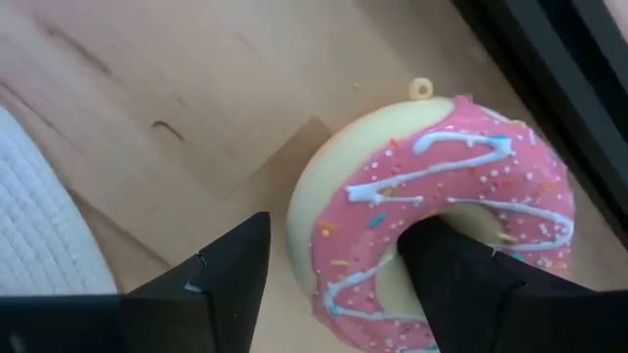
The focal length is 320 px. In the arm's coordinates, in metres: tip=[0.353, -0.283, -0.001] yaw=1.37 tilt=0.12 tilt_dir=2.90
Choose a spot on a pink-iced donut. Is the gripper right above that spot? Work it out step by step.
Pink-iced donut: at (442, 197)
Where the gripper would land: (342, 231)
Offset right in the image ≈ 0.021 m
Offset up in the image ≈ 0.021 m
Image right, in the arm's axes = (cos(yaw), sin(yaw)) = (cos(1.37), sin(1.37)) = (0.199, 0.980)
Image up, in the arm's axes = (-sin(yaw), cos(yaw)) = (-0.980, 0.199)
Move = offset right * image right + offset up * image up = 0.021 * (0.199, 0.980) + 0.021 * (-0.980, 0.199) = (-0.016, 0.025) m
New position = tip + move = (0.353, -0.283) + (-0.016, 0.025) = (0.337, -0.258) m
Distance to move = sqrt((-0.016)^2 + 0.025^2) = 0.030 m
Lined up (within 0.02 m)? 0.030 >= 0.02, so no
